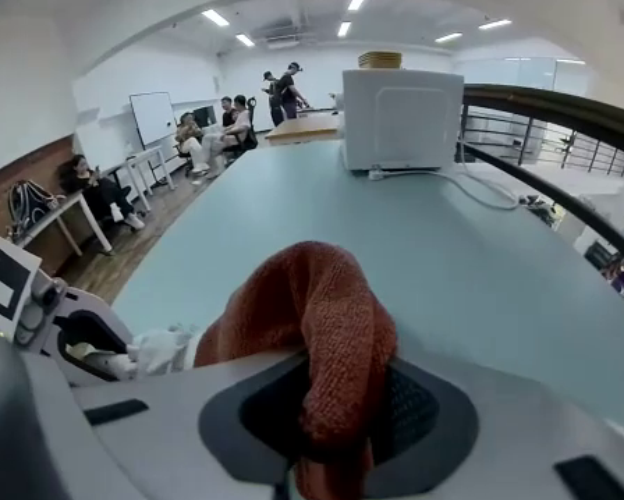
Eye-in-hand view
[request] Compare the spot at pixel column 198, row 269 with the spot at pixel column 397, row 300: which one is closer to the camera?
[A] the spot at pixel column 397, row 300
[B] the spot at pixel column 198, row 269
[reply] A
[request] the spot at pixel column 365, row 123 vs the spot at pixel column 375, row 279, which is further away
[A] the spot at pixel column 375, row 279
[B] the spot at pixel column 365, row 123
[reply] B
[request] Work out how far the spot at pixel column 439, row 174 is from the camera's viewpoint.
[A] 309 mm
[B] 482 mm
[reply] B
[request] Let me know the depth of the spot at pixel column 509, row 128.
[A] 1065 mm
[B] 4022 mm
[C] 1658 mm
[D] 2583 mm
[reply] D
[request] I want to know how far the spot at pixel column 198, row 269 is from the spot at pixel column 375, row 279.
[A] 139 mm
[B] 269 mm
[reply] B
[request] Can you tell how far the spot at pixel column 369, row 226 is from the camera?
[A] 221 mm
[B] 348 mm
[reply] B
